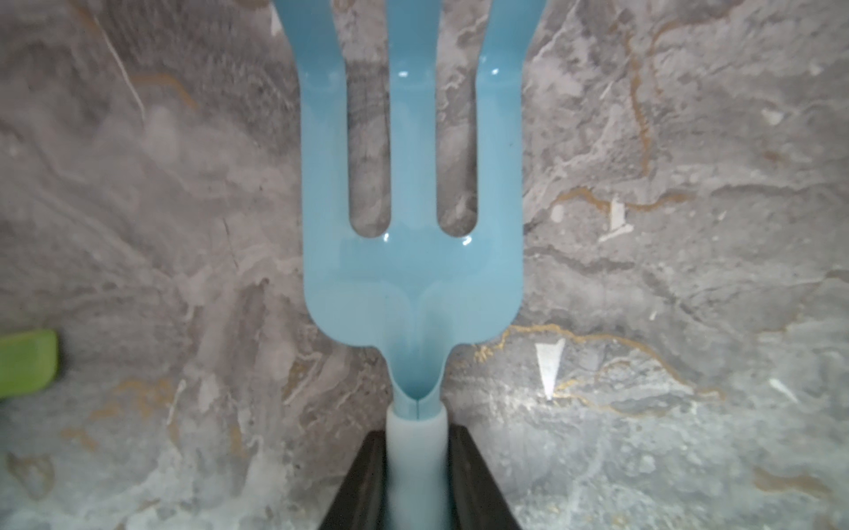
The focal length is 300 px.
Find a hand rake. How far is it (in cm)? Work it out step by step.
Pixel: (414, 274)
Edge pixels: (303, 265), (522, 265)
Apparent size = 522 - 303 = 219 px
Physical size ≈ 6.6 cm
Distance = focal length * physical size / apparent size = 300 * 6.6 / 219 = 9.0 cm
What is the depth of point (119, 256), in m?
0.09
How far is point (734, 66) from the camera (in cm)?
9.0
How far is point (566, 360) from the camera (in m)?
0.10
